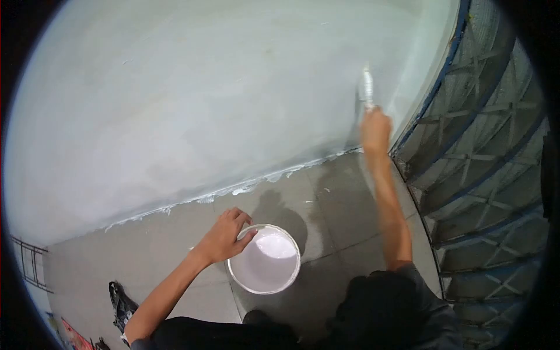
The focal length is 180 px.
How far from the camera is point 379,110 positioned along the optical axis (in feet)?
1.02

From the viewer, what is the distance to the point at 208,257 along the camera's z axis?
0.27 m

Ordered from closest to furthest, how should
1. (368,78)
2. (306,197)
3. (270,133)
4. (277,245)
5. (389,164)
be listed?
(389,164)
(368,78)
(270,133)
(277,245)
(306,197)

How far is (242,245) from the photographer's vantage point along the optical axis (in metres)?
0.33

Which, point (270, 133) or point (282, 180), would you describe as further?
point (282, 180)

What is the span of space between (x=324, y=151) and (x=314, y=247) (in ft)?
1.24

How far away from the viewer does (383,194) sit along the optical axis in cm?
29.7

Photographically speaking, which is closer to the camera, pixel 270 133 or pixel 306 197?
pixel 270 133

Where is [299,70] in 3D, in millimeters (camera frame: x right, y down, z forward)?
(53, -296, 430)

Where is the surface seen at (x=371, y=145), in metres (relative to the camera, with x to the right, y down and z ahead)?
(0.171, -0.062, 0.305)

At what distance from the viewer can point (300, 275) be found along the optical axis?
1.816 ft

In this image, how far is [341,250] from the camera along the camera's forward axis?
0.57 metres

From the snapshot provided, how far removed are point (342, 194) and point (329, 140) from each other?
0.21m

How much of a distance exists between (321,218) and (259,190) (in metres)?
0.26

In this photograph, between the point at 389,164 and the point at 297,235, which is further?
the point at 297,235

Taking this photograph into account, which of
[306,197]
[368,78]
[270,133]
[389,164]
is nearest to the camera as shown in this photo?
[389,164]

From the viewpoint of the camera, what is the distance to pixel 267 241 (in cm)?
59.1

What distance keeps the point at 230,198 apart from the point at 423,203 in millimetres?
839

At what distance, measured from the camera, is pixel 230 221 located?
0.33 metres

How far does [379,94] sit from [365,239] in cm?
50.7

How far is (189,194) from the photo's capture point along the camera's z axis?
2.166ft

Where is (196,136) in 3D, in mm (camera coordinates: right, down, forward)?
(-245, -123, 477)

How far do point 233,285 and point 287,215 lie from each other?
333 millimetres
